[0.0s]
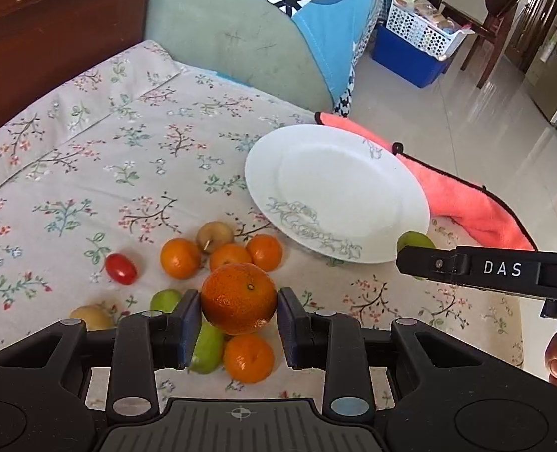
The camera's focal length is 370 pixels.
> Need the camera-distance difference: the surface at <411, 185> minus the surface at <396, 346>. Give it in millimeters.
333 millimeters
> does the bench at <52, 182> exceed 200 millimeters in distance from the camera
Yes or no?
yes
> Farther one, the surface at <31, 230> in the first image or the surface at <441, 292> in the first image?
the surface at <441, 292> in the first image
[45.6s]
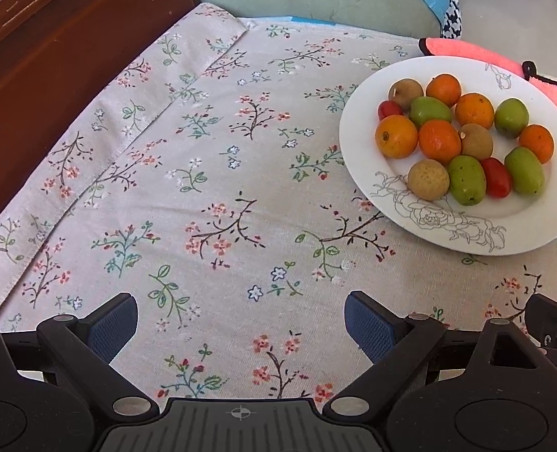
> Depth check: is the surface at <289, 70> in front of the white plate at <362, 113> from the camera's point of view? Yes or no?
no
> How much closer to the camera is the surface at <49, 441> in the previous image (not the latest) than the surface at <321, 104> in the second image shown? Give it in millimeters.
278 millimeters
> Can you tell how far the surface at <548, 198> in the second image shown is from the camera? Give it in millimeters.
221 millimeters
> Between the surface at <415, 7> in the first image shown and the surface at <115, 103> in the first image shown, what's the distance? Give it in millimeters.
1713 millimeters
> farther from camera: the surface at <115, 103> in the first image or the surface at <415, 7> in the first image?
the surface at <415, 7> in the first image
